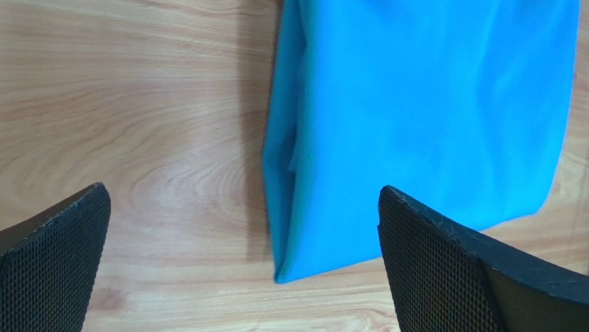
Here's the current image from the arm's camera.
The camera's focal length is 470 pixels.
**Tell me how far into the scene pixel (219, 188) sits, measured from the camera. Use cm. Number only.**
22.0

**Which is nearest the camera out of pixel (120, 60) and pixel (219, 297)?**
pixel (120, 60)

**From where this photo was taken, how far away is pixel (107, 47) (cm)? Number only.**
17.7

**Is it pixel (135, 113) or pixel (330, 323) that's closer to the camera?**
pixel (135, 113)

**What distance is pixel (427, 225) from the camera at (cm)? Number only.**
11.4

